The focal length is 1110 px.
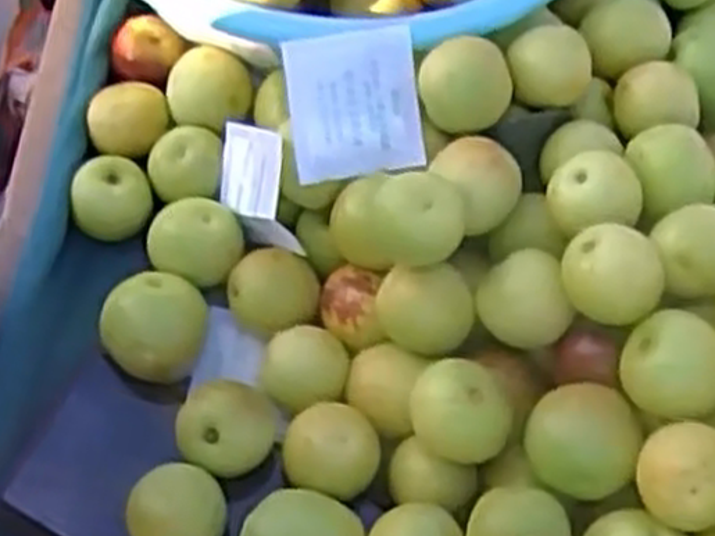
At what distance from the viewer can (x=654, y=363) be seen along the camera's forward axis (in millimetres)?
383

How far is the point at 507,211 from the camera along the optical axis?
0.423 m

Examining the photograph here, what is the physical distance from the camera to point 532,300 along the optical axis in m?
0.406

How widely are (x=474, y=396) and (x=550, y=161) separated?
10.6 cm

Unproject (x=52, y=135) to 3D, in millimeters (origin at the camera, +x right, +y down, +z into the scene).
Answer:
(-129, -56, 468)

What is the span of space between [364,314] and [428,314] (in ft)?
0.100

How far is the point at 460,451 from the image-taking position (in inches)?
15.88

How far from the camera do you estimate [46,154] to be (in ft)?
1.525

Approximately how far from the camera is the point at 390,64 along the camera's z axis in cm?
42.3

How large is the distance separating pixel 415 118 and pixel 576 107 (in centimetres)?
6.9

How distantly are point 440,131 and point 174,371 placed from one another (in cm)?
14.1

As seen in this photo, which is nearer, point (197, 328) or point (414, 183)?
point (414, 183)

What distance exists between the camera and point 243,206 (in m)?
0.451

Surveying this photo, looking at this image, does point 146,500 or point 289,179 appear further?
point 289,179

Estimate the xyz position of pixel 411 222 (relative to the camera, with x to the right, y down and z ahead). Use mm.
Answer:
(19, -16, 391)

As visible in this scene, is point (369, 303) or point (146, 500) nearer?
point (146, 500)

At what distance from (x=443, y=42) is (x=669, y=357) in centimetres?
14.5

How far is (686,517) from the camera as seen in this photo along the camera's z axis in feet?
1.215

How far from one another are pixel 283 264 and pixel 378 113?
7.2 cm

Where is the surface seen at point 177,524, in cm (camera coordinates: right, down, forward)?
(-6.2, 8.8, 38.8)

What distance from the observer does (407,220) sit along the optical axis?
391mm
